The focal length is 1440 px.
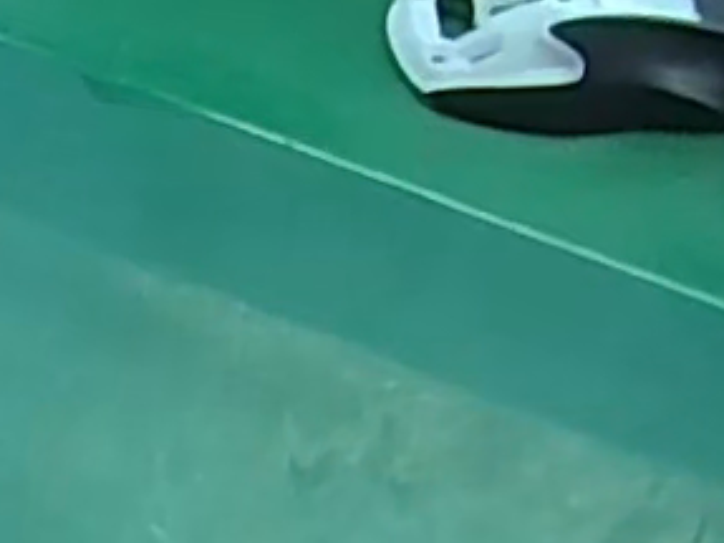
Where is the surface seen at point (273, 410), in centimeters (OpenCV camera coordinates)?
(-2.2, 3.5, 35.7)

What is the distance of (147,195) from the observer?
1.251 ft

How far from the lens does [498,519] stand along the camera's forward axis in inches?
13.75

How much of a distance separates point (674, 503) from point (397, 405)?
71 millimetres

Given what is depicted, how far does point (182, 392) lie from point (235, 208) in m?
0.053

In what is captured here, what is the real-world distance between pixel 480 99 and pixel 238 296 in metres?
0.092

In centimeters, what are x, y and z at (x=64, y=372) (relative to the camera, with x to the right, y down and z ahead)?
(-7.5, 2.5, 36.0)

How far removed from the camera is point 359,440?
355 mm

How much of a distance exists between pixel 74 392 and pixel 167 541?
46mm

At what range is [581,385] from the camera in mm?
364

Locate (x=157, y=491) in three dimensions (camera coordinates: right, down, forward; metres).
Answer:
(-0.050, 0.054, 0.347)

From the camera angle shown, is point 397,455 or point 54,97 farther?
point 54,97

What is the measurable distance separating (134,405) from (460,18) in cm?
14.6

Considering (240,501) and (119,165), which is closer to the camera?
(240,501)

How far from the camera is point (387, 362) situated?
36.3cm

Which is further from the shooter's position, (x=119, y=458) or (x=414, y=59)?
(x=414, y=59)

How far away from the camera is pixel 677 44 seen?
0.396 metres

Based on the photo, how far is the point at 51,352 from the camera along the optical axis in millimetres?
362

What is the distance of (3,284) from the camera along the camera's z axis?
1.216ft

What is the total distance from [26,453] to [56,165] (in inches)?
3.23

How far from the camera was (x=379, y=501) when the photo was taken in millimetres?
351
